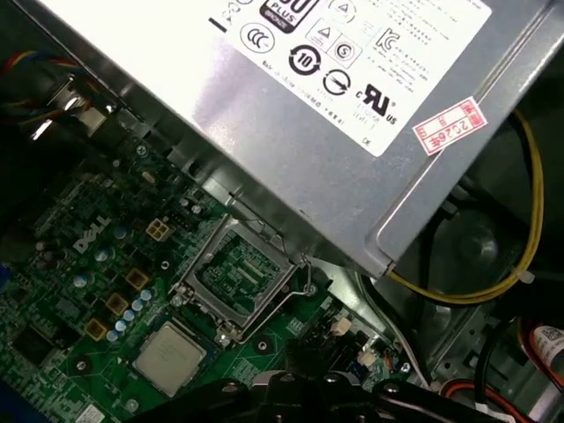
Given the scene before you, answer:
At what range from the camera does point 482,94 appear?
2.92 inches

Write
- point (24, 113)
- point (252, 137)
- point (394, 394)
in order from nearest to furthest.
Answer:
point (252, 137), point (394, 394), point (24, 113)

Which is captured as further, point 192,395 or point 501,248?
point 501,248

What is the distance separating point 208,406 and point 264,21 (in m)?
0.092

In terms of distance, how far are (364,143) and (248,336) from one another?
163 mm

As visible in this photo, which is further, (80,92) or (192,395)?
(80,92)

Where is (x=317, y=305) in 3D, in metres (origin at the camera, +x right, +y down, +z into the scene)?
(0.022, 0.053, 0.208)

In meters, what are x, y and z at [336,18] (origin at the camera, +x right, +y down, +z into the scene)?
(0.012, -0.042, 0.075)

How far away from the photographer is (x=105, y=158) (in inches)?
7.83

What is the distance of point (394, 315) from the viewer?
20.7 centimetres

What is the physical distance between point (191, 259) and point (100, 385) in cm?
9.0

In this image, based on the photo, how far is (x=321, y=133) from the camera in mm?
72

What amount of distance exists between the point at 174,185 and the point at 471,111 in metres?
0.174

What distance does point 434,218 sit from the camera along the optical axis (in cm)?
22.4

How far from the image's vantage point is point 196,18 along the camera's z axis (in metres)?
0.074

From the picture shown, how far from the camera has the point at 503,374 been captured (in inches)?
8.40

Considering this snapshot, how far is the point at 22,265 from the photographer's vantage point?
20.5cm

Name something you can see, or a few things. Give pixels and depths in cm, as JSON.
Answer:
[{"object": "small silvery square cpu", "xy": [169, 357], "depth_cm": 19.8}, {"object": "empty metal-framed socket", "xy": [236, 276], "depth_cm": 20.9}]
